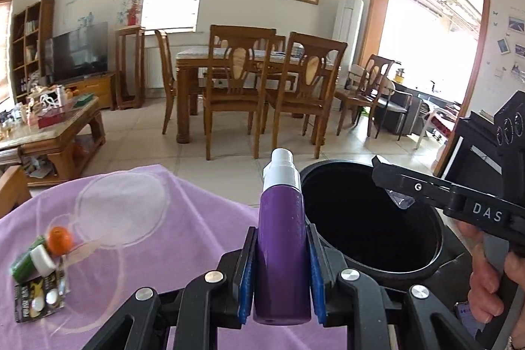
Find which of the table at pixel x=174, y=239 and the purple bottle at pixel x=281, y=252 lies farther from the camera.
table
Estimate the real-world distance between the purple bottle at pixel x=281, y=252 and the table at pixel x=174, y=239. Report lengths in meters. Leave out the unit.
0.201
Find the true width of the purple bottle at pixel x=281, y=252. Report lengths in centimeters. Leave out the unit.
2.3
